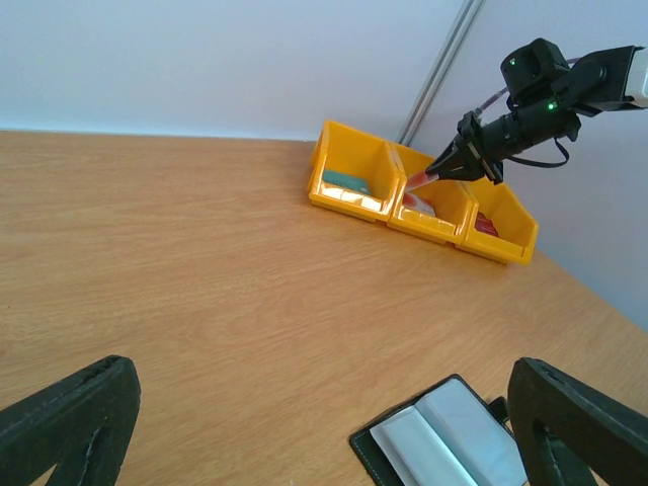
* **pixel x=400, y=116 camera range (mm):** 930
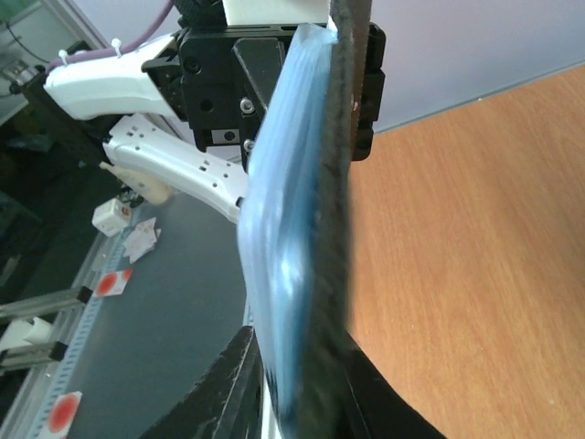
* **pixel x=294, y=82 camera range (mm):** 77
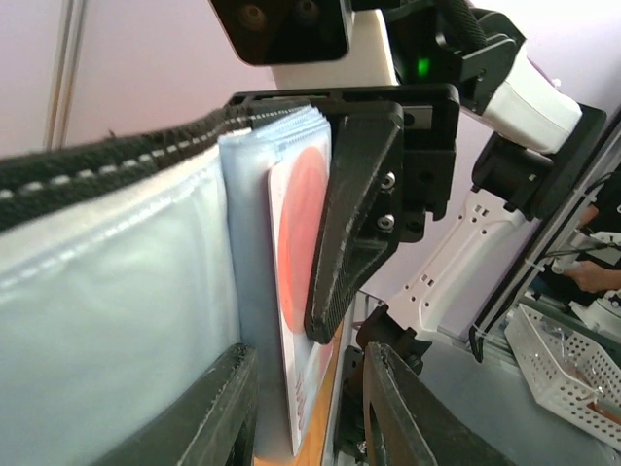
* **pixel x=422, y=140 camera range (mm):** 158
